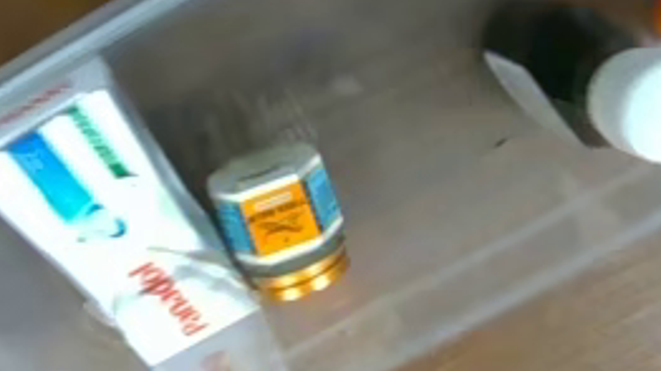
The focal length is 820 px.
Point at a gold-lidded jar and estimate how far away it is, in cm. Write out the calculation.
Position in the image: (273, 198)
Endpoints: (256, 153), (308, 293)
Apparent size = sqrt((308 - 256)^2 + (293 - 153)^2) = 149 px
Real size: about 5.7 cm
Depth = focal length * real size / apparent size = 820 * 5.7 / 149 = 31.4 cm
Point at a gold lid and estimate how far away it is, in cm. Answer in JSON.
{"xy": [283, 288], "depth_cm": 30.9}
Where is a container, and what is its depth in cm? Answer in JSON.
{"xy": [329, 8], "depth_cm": 32.7}
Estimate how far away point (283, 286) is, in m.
0.308
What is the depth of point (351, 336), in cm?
35.4
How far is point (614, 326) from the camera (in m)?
0.356
